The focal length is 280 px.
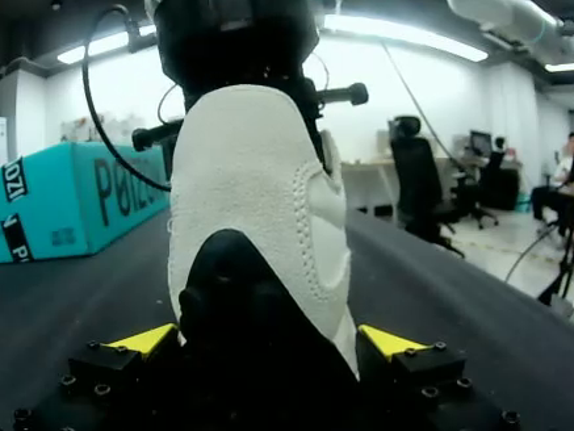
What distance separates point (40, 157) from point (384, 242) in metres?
0.454

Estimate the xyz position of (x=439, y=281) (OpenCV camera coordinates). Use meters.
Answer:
(0.118, 0.049, 0.186)

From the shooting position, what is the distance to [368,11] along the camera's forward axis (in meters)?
2.498

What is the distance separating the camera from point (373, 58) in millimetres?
3141

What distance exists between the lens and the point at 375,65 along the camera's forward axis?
315.8 cm

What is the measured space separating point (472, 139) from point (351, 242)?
4466mm

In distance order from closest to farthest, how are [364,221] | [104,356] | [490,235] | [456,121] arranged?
1. [104,356]
2. [364,221]
3. [490,235]
4. [456,121]

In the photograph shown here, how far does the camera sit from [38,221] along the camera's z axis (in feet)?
0.913

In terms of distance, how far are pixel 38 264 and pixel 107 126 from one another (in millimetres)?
3186

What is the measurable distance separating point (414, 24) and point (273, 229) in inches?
151.66

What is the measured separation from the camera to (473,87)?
347.6 cm

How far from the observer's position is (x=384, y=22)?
261.1cm

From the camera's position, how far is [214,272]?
0.080 metres

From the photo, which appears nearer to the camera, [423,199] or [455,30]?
[423,199]

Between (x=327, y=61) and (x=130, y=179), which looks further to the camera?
(x=327, y=61)

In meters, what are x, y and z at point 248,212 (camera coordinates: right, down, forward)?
(-0.011, -0.001, 0.084)

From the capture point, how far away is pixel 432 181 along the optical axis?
5.794 feet

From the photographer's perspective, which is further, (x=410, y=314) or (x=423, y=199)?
(x=423, y=199)

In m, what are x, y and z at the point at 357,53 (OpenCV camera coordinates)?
(0.950, -2.113, 3.098)

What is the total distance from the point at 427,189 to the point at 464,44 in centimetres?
293.7

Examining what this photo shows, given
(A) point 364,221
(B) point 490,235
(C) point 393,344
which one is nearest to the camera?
(C) point 393,344

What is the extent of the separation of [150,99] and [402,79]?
3.169 m

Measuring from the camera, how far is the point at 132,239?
0.374 metres
